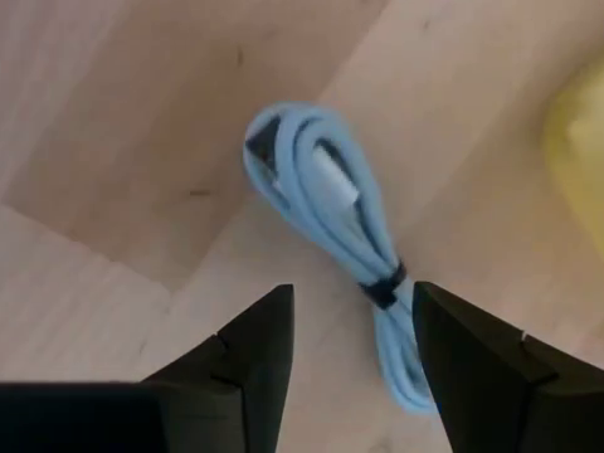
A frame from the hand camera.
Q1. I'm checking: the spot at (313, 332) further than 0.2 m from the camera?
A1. no

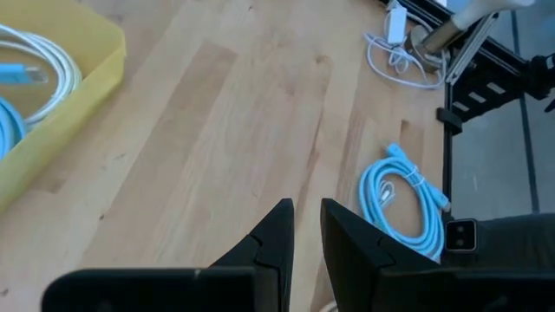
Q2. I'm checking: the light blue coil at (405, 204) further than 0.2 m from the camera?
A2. yes

